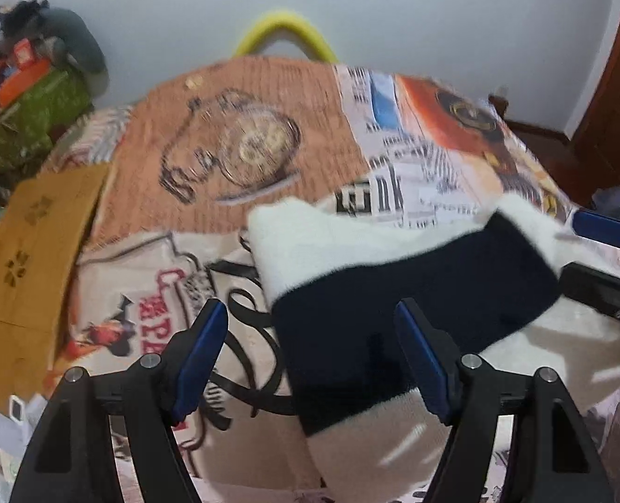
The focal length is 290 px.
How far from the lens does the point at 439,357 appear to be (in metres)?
0.079

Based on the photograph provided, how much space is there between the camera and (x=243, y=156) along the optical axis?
0.405 metres

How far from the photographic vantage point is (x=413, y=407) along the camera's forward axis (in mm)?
132

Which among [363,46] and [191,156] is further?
[363,46]

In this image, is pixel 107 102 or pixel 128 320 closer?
pixel 128 320

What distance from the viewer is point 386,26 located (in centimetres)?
94.2

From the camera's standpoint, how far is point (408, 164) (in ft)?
1.065

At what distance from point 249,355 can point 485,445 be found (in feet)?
0.735

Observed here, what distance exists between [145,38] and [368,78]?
109.2cm

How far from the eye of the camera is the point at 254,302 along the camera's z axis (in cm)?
27.2

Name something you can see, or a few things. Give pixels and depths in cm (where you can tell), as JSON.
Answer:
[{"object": "yellow hoop", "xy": [285, 30]}, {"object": "printed bedspread", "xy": [236, 153], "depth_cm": 40.7}, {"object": "flat brown cardboard box", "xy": [30, 256]}]

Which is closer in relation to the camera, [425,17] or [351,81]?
[351,81]

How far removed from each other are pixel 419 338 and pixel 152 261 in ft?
1.065

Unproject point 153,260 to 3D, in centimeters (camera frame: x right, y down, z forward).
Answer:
(-19.3, 1.4, 31.9)

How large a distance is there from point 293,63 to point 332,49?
2.434 feet

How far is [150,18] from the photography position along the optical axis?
76.9 cm

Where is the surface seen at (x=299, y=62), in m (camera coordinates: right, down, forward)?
(-0.023, -0.397, 0.511)

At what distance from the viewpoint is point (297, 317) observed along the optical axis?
0.186 m
